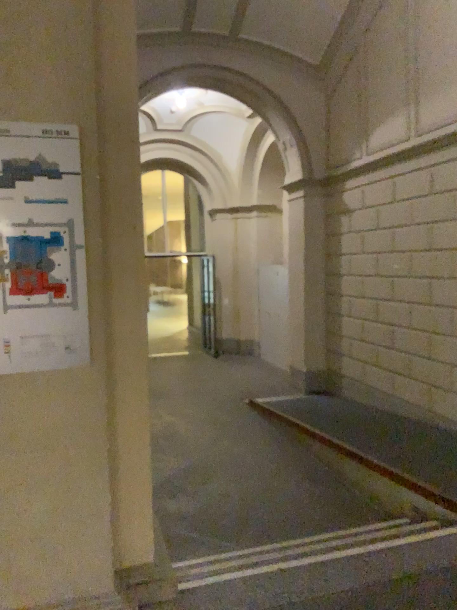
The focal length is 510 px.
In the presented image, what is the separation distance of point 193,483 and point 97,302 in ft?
10.3

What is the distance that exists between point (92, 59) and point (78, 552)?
1911mm

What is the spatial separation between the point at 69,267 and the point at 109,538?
3.59 ft

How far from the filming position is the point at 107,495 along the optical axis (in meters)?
2.03

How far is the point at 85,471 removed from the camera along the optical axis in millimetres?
1998

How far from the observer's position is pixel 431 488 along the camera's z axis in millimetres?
3473

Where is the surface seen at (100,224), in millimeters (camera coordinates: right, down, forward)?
(-511, -312, 2031)

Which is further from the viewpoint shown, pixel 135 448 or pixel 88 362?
pixel 135 448

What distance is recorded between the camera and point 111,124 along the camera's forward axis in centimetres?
207

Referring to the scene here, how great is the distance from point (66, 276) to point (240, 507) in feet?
9.49

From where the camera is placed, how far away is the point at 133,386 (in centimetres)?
216

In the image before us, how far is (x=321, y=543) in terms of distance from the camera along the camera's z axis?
10.0 feet

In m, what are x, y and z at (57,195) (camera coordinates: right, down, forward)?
(-0.63, -0.39, 1.89)

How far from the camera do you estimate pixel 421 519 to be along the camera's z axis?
337 centimetres

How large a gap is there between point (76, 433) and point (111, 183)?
1.00m

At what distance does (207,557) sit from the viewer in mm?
2797

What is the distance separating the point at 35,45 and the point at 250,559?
8.63 ft

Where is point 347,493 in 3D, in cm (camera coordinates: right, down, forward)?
(98, 158, 428)

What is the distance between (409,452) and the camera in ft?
14.4
